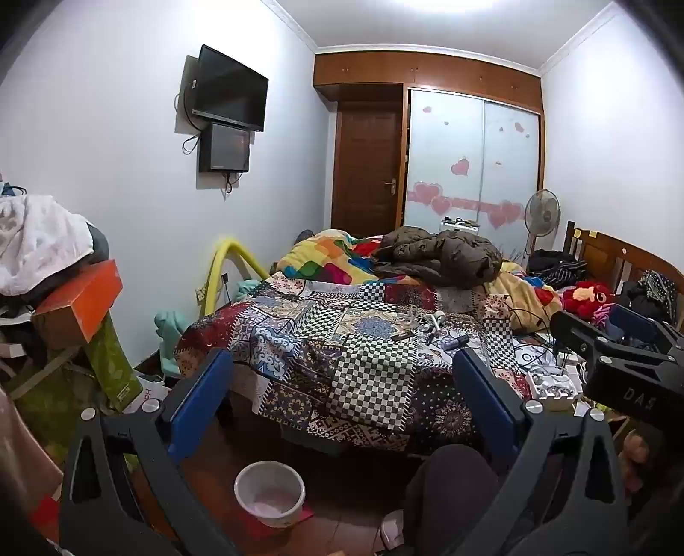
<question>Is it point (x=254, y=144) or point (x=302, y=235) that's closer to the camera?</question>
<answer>point (x=254, y=144)</answer>
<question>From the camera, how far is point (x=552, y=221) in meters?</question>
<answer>1.7</answer>
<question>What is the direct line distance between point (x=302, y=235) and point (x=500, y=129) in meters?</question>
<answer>2.4</answer>
